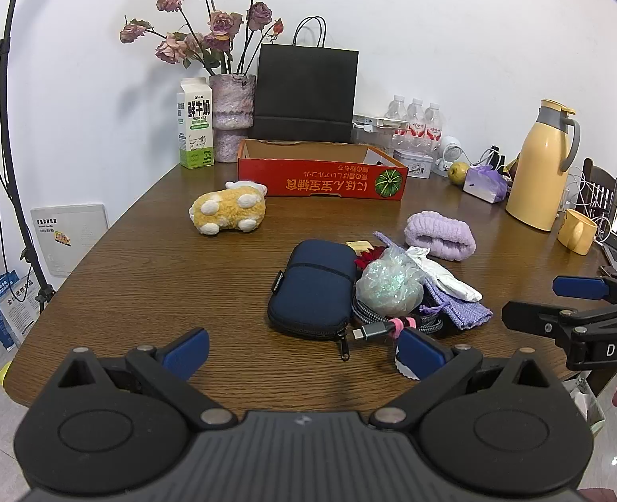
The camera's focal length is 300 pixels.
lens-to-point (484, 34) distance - 67.5 cm
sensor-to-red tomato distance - not in the image
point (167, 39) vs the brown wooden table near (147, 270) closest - the brown wooden table near (147, 270)
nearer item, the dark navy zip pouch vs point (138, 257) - the dark navy zip pouch
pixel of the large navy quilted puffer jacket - no large navy quilted puffer jacket visible
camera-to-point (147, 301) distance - 26.7 cm
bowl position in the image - bowl not found
